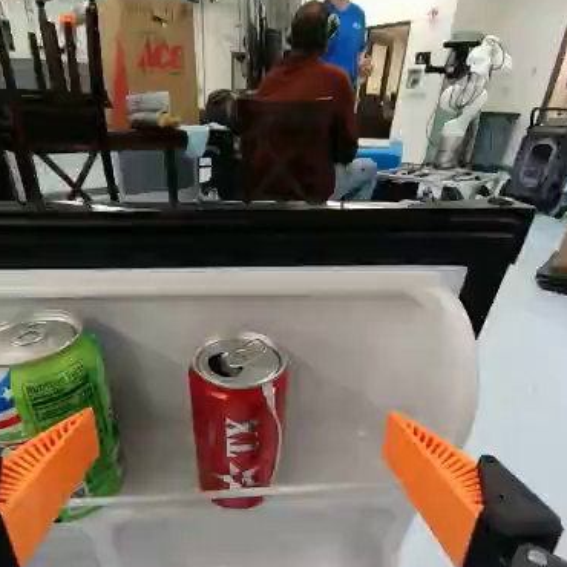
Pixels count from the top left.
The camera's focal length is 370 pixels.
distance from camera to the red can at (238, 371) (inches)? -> Estimated at 7.8 in.
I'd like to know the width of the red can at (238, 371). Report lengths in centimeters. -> Approximately 5.0 cm.
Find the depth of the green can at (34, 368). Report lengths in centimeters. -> Close to 16.9 cm.
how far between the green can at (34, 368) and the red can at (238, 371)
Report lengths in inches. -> Straight line: 3.9 in.
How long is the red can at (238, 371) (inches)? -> My estimate is 3.6 in.
